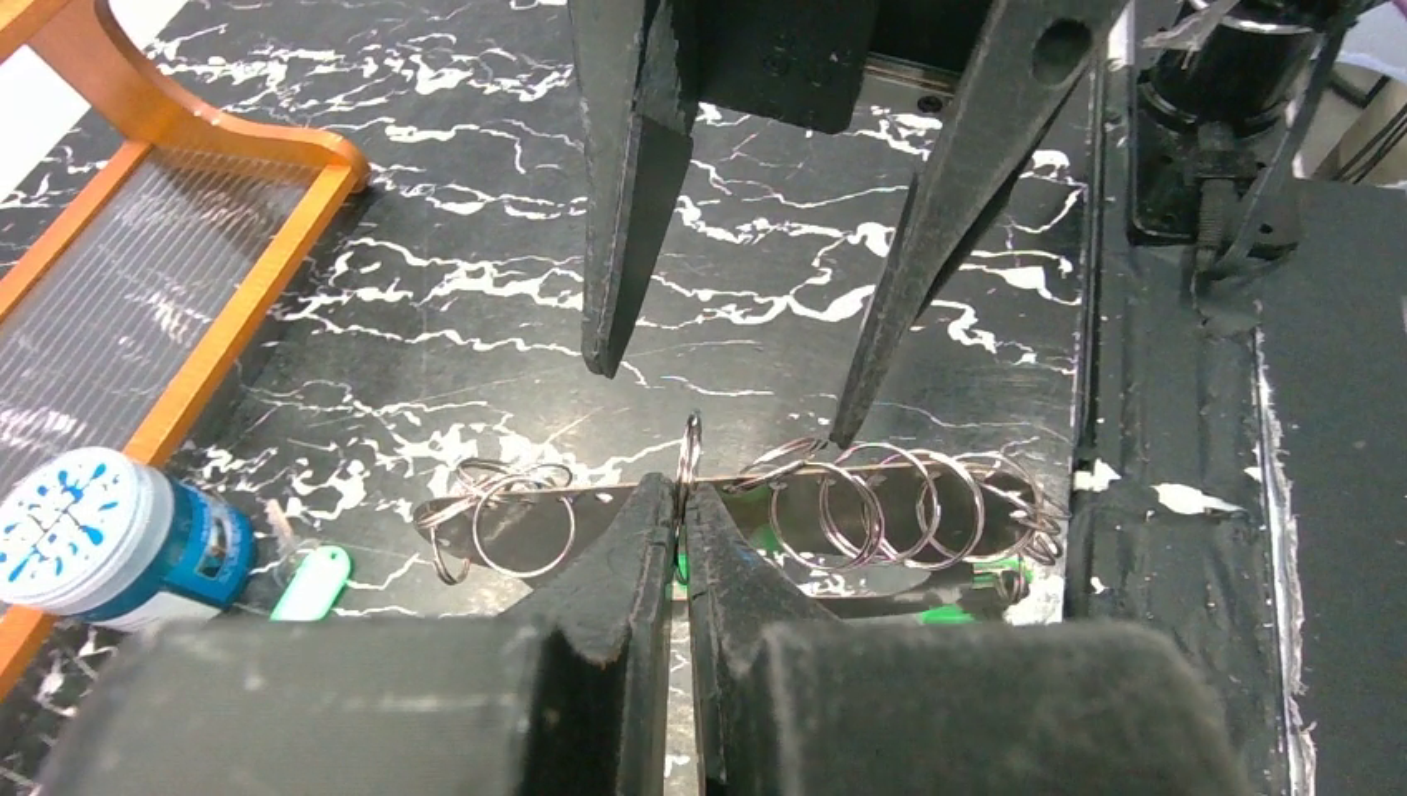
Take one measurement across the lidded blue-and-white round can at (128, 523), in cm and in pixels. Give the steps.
True size: about 6.6 cm
Edge pixels: (105, 626), (143, 464)
Apparent size = sqrt((143 - 105)^2 + (626 - 464)^2) = 166 px
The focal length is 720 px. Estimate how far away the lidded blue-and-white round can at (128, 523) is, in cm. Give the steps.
Distance from the camera = focal length * true size / apparent size = 720 * 6.6 / 166 = 28.6 cm
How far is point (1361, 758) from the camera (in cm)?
23.4
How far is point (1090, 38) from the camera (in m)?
0.11
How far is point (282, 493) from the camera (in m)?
0.35
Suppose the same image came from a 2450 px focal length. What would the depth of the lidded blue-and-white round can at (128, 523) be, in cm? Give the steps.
Distance from the camera = focal length * true size / apparent size = 2450 * 6.6 / 166 = 97.4 cm
